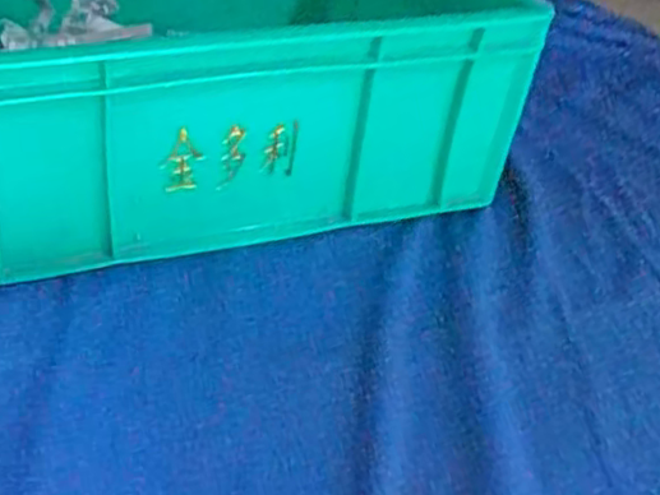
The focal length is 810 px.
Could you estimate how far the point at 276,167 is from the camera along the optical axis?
1.660 ft

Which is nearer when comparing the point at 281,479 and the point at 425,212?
the point at 281,479

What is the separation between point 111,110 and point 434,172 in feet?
0.752

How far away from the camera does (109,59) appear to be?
40.2 centimetres

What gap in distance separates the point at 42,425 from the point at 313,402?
0.541ft

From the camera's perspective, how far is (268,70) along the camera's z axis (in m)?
0.449

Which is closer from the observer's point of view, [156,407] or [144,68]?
[144,68]

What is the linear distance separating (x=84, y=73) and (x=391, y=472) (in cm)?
28.6

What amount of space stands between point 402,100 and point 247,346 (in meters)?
0.181

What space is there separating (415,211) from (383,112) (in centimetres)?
8.8

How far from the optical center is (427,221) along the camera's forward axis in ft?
1.869

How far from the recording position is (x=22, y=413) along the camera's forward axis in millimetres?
467

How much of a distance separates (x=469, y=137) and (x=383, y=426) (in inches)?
7.81

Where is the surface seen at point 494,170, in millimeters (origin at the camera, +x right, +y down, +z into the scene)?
(113, -54, 580)

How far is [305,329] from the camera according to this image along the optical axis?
0.504m

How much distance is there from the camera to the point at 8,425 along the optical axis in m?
0.467

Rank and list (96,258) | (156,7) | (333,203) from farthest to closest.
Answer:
(156,7), (333,203), (96,258)

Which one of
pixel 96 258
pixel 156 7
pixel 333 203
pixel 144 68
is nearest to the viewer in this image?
pixel 144 68

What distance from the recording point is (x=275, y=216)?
53.0cm

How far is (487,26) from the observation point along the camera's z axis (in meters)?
0.495

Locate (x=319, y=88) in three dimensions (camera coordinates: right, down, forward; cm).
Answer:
(-0.6, -9.3, 47.6)

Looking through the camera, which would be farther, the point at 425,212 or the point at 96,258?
the point at 425,212

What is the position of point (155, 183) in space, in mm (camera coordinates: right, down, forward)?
(-104, -39, 475)
